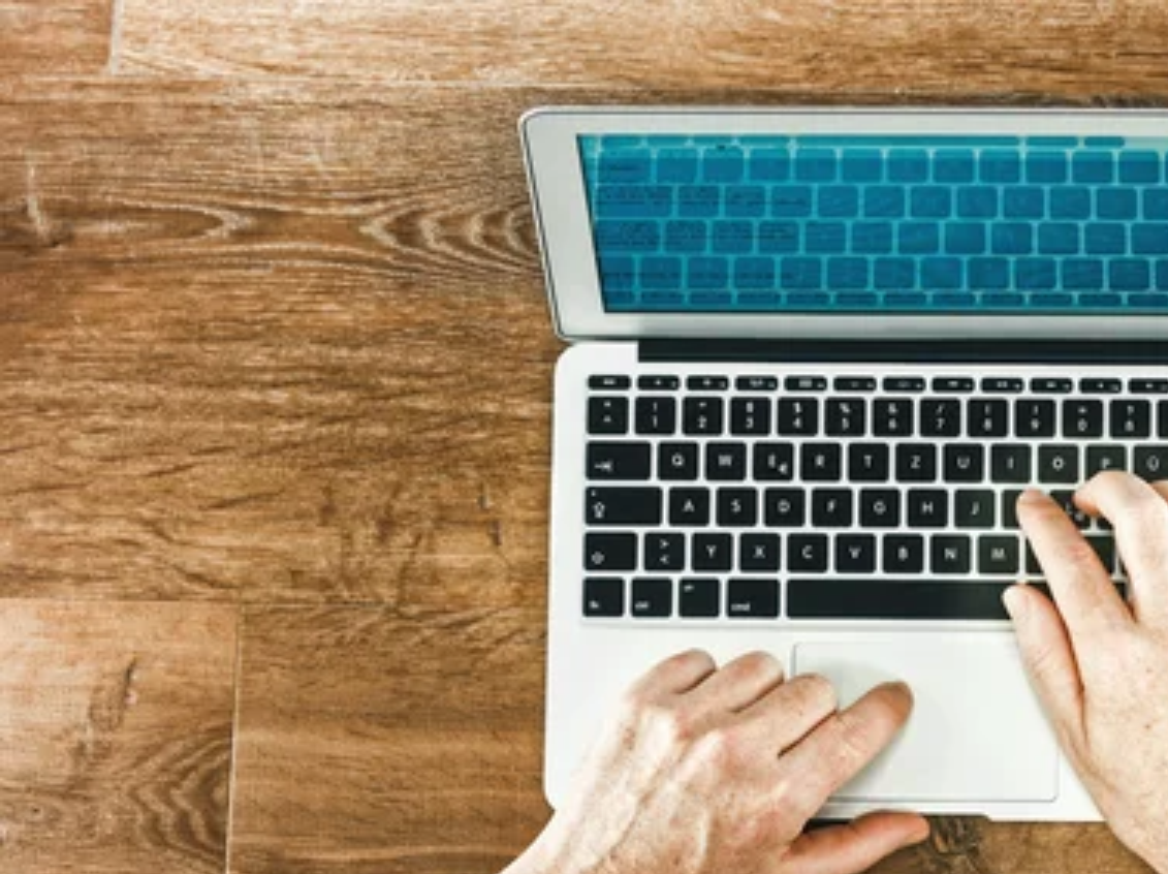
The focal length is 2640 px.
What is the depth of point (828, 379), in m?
1.053
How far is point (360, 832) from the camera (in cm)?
105.5
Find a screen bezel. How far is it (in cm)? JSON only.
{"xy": [825, 326], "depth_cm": 105.3}
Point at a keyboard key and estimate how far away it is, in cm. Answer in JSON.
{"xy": [896, 599], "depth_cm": 103.9}
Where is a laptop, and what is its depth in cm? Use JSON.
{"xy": [900, 388], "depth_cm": 105.2}
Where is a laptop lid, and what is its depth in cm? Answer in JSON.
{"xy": [924, 221], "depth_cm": 102.5}
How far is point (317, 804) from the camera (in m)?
1.057
